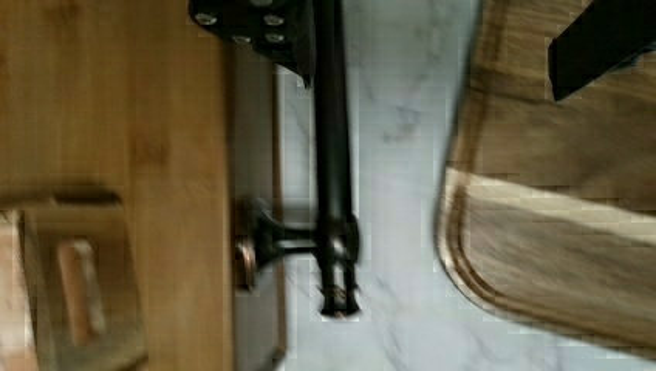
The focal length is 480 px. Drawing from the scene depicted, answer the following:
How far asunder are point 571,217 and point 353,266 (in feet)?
0.518

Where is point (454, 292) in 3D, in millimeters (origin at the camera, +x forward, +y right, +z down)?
(339, 84, 80)

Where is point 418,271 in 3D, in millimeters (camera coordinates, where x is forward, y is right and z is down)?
(342, 60, 65)

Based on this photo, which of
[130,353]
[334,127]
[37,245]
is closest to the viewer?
[37,245]

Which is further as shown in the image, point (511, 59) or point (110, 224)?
point (511, 59)

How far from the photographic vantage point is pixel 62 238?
0.193 metres

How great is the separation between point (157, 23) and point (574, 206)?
10.96 inches

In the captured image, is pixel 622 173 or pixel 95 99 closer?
pixel 95 99

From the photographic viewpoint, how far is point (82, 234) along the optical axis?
0.204m

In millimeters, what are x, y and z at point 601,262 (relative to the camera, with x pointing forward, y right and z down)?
(317, 176, 54)

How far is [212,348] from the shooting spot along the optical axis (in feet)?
0.750

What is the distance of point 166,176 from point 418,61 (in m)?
0.204

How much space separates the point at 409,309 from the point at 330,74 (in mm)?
177

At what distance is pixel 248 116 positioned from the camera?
275 mm

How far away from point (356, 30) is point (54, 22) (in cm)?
19.7

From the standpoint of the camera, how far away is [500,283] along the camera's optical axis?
32.3cm

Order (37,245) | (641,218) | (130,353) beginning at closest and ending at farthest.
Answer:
1. (37,245)
2. (130,353)
3. (641,218)

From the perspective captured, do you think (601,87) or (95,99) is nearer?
(95,99)

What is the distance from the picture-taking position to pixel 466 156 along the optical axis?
33.0cm

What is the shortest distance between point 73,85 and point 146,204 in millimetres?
72

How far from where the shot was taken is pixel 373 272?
345 millimetres

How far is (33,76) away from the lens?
9.62 inches

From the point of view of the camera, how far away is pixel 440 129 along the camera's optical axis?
13.61 inches
